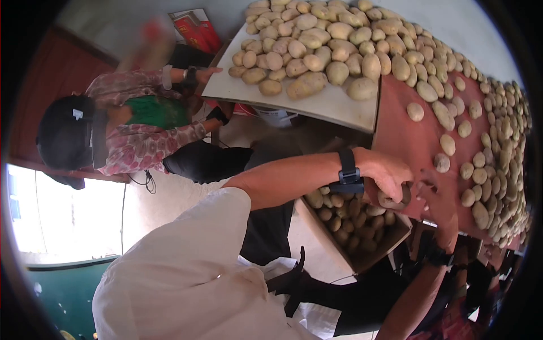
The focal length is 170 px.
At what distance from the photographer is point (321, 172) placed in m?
0.28

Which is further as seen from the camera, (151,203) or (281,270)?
(151,203)

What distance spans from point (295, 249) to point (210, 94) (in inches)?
30.81

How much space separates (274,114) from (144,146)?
49.7 cm

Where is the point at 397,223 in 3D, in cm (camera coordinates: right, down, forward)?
(50.2, 20.3, 53.7)

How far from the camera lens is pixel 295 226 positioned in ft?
2.62

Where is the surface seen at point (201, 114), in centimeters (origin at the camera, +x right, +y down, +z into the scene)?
(-43.5, -35.7, 97.0)

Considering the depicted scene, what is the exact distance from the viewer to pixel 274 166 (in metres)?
0.29

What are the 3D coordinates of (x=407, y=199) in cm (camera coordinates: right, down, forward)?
(30.3, 6.1, 29.9)

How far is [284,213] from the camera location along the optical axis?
38.9 cm

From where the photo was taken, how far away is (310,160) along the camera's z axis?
0.28 m

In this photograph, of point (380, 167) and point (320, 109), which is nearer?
point (380, 167)

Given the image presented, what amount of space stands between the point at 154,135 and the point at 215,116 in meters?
0.24

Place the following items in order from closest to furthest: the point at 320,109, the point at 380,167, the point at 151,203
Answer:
the point at 380,167
the point at 320,109
the point at 151,203

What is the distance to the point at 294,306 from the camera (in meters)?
0.32

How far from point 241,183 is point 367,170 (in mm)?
213

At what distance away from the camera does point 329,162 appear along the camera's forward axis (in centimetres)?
27.0

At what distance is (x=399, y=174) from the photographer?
0.823 feet

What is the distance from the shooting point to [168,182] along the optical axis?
1020 mm

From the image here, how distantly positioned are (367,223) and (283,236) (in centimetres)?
38.6

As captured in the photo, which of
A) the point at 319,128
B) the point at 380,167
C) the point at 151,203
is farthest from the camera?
the point at 151,203

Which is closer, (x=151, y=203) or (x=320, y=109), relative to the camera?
(x=320, y=109)

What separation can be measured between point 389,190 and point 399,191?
0.03 meters
